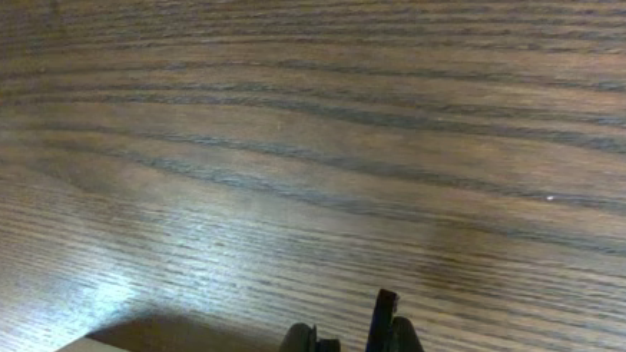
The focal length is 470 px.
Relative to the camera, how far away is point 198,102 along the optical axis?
0.405ft

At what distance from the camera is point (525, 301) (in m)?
0.098

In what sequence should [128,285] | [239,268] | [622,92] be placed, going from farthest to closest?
[128,285] → [239,268] → [622,92]

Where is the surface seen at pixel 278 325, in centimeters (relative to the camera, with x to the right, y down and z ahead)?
(-0.9, 4.1, 12.6)

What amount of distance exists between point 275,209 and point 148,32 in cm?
6.0

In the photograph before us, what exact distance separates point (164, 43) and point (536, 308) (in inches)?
4.38

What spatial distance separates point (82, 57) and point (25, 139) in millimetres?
40

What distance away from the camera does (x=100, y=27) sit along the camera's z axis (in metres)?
0.133

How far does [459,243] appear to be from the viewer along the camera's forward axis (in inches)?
3.99

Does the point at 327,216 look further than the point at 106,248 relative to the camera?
No

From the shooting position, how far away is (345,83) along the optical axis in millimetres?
106

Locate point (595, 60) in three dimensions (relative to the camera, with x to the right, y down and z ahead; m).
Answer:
(0.052, -0.021, 0.085)

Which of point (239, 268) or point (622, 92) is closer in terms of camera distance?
point (622, 92)

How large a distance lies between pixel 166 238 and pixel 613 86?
0.383 ft

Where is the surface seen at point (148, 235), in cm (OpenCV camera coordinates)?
(-4.9, 1.8, 14.0)

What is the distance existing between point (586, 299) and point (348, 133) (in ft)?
0.198

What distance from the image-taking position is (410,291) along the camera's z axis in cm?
10.8

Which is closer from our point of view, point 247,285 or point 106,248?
point 247,285

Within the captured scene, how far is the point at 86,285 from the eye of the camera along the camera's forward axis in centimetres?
15.7

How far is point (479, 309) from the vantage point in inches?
4.01

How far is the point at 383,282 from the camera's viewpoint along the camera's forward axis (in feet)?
0.363

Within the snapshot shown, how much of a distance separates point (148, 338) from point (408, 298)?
88mm

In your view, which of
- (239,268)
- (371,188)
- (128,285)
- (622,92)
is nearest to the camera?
(622,92)
